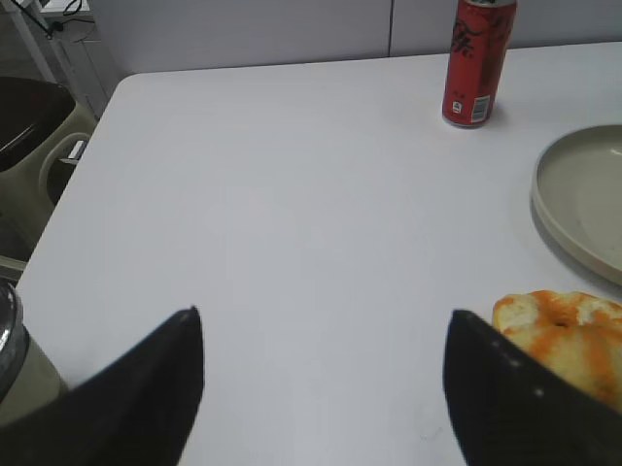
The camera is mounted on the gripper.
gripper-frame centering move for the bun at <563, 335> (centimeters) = right by 14.8 / down by 9.4
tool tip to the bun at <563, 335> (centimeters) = 22.8
